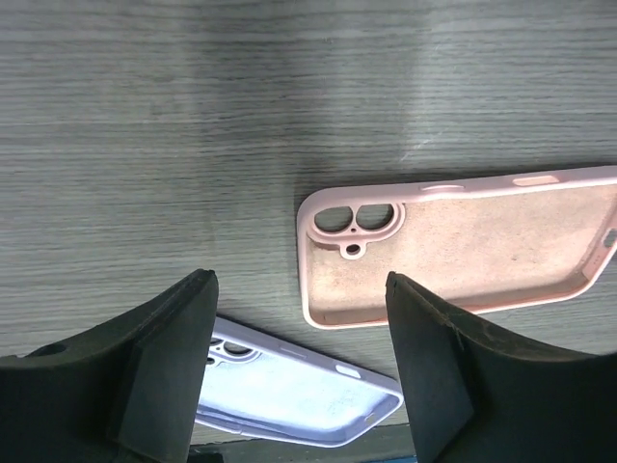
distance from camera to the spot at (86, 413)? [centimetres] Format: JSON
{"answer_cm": 6.1}
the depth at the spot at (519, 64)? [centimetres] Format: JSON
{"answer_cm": 13.1}
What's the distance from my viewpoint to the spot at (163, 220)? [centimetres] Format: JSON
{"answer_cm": 15.3}
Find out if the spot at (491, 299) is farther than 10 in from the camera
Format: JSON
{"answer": false}
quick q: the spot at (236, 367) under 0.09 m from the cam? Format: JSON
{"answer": false}
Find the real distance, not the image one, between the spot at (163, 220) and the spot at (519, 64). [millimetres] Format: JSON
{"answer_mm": 145}
